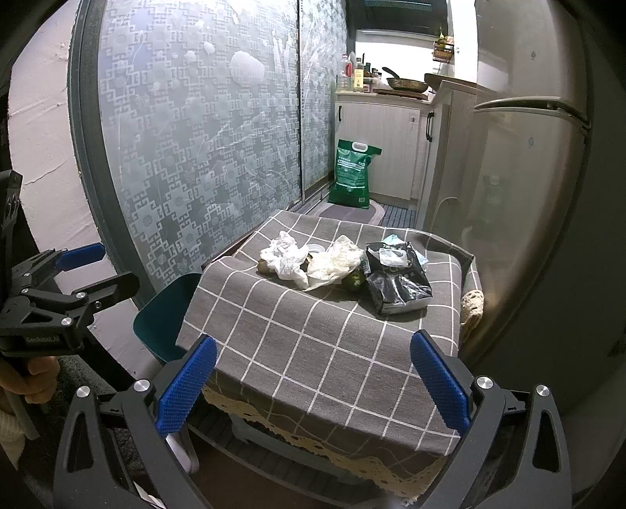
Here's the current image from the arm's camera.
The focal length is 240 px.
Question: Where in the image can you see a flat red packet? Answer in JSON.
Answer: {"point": null}

Question: dark teal bin visible? Answer in JSON.
Answer: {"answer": true}

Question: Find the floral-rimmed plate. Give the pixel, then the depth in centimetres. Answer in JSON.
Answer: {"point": null, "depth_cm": null}

Question: Give me the range from the camera to the grey checked cloth at (313, 337). In centimetres, please. Answer in JSON.
Answer: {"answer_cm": 20.0}

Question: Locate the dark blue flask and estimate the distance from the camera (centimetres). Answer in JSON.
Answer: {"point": null, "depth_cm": null}

